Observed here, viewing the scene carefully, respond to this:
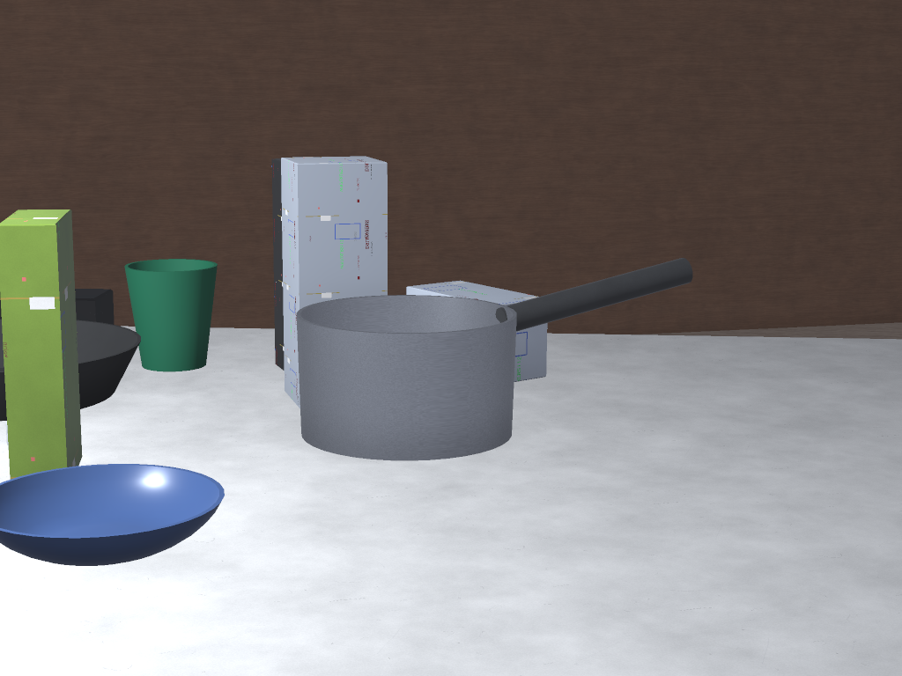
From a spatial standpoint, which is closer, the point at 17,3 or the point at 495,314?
the point at 495,314

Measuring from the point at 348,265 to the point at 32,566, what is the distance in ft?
1.436

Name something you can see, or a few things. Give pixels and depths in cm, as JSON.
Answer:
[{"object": "bowl", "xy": [104, 511], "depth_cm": 93.1}, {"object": "cup", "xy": [172, 311], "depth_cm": 135.0}]

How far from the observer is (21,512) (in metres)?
0.906

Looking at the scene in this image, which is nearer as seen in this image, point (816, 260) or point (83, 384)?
point (83, 384)

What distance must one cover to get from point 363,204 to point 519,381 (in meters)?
0.238

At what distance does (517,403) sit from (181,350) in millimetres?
327

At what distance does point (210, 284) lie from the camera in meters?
1.371

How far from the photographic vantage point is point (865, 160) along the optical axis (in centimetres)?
512.9

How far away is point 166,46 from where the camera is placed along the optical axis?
445.6 cm

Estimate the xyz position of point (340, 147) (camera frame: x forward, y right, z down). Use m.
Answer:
(4.649, -0.348, -0.600)

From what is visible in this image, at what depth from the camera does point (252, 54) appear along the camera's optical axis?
452.5cm

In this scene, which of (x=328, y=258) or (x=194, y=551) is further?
(x=328, y=258)

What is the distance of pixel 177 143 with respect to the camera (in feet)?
14.820

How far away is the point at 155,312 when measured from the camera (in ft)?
4.431

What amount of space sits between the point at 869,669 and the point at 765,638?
5.7 centimetres

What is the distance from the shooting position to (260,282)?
4.664 m

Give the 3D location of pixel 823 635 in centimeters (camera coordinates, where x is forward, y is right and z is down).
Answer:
(75.9, 19.1, 15.3)
